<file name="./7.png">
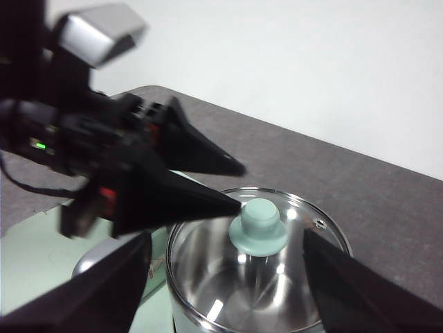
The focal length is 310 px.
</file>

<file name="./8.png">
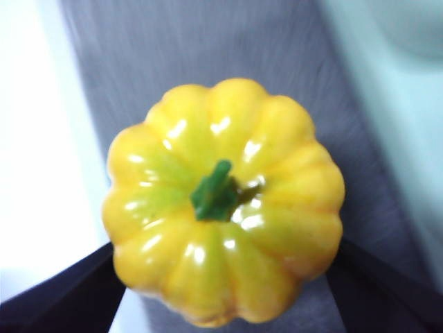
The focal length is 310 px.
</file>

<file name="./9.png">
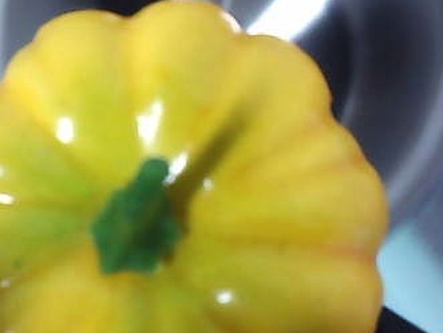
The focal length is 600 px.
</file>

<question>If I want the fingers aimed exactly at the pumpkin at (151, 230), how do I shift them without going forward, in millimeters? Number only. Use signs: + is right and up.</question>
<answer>-2, +31</answer>
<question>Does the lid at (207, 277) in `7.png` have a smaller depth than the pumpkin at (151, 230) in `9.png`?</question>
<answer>nope</answer>
